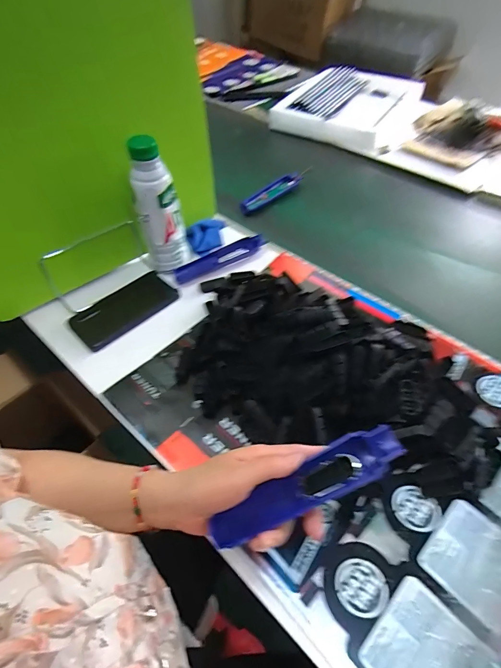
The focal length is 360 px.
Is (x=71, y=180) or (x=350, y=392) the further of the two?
(x=71, y=180)

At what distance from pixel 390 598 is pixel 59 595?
27.1 cm

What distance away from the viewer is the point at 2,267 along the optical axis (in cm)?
48.6

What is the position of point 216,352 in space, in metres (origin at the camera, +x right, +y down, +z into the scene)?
(-0.043, 0.024, 0.458)

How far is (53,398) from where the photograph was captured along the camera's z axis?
0.967m

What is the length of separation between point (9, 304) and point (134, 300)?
17.0 centimetres

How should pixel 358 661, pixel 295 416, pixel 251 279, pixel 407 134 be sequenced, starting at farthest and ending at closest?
pixel 407 134 → pixel 251 279 → pixel 295 416 → pixel 358 661

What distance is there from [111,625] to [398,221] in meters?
0.801

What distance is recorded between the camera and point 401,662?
0.952 feet

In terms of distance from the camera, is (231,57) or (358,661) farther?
(231,57)

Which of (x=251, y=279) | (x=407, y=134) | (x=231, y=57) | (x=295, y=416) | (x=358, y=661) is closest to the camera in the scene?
(x=358, y=661)

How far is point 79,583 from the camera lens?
0.774 feet

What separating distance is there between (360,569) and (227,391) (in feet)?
0.728

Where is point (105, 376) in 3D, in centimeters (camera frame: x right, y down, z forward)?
(-18.9, 5.6, 47.0)

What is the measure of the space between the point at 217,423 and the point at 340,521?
0.167m

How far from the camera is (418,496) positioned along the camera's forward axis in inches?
14.76

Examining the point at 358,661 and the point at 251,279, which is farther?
the point at 251,279

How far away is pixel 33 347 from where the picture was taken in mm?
1032

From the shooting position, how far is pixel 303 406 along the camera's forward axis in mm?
398

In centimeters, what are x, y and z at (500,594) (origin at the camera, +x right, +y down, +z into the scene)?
(21.8, 22.7, 31.5)

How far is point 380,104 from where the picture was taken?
42.69 inches

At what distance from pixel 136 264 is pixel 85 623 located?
50.3 cm

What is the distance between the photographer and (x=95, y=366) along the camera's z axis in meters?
0.483
